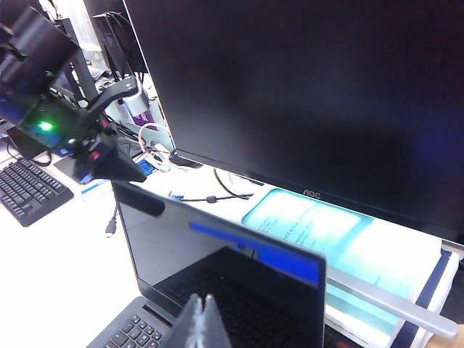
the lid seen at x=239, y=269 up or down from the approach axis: down
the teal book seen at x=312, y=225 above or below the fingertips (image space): above
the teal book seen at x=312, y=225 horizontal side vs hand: right
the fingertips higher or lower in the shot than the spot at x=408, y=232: lower
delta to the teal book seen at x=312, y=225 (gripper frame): right by 114 millimeters, down by 237 millimeters, forward by 312 millimeters
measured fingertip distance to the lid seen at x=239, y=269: 265 millimeters
